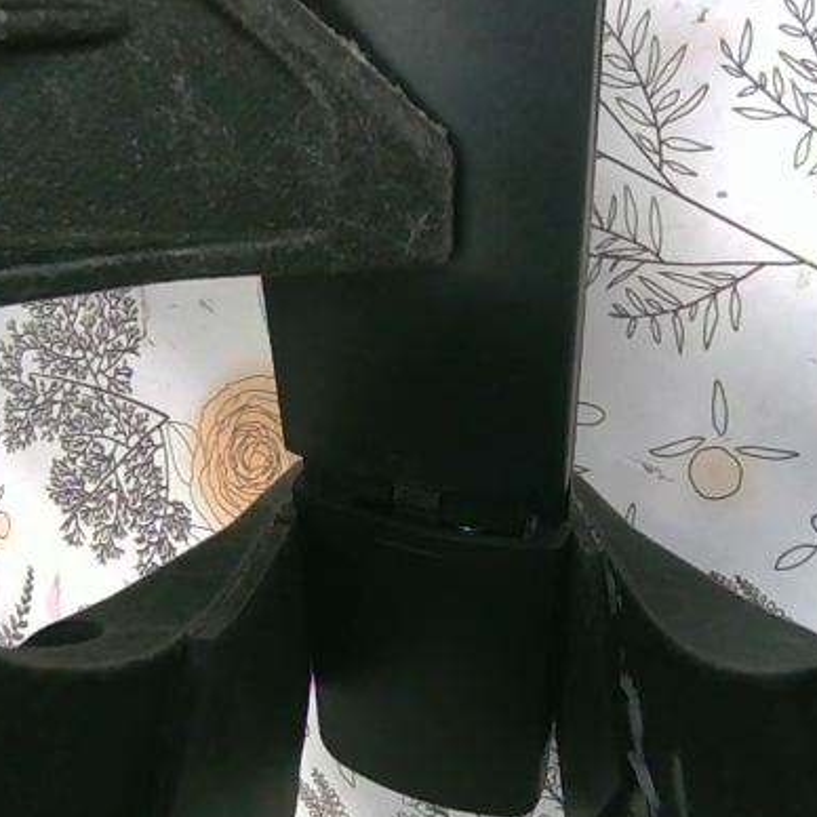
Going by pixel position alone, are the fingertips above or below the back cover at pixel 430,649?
above
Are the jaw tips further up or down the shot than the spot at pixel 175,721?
up
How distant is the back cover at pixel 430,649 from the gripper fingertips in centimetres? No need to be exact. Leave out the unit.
4
